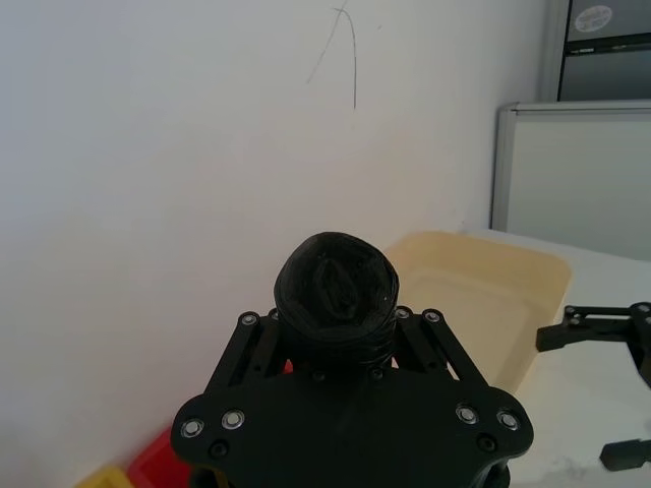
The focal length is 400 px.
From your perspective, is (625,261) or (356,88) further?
(625,261)

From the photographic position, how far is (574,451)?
42.7 centimetres

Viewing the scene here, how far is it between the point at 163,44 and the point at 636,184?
822 mm

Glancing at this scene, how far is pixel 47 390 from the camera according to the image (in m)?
0.299

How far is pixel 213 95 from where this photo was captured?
0.351m

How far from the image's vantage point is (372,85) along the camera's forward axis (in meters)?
0.517

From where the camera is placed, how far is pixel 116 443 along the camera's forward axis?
35.4 centimetres

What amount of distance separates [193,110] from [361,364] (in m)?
0.293

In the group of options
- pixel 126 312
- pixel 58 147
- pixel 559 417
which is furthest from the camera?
pixel 559 417

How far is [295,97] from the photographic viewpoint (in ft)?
1.393

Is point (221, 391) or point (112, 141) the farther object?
point (112, 141)

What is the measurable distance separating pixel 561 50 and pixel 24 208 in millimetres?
1040

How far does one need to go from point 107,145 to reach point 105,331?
14.9 cm

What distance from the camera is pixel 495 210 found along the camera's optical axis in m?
0.920

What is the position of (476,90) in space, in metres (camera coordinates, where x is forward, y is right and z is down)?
(0.732, 0.280, -0.284)

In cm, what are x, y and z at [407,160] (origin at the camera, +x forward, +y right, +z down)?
(62.1, 12.9, -13.2)

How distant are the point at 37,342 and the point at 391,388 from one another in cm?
28.7

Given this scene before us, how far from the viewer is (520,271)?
62.6 centimetres

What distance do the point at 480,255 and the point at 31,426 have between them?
2.017 ft

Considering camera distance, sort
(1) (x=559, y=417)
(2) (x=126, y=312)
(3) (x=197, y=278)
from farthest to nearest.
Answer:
(1) (x=559, y=417) → (3) (x=197, y=278) → (2) (x=126, y=312)

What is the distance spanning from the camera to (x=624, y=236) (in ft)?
2.542

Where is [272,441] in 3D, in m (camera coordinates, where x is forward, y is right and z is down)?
(0.099, -0.013, 0.049)

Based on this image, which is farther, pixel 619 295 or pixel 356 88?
pixel 619 295
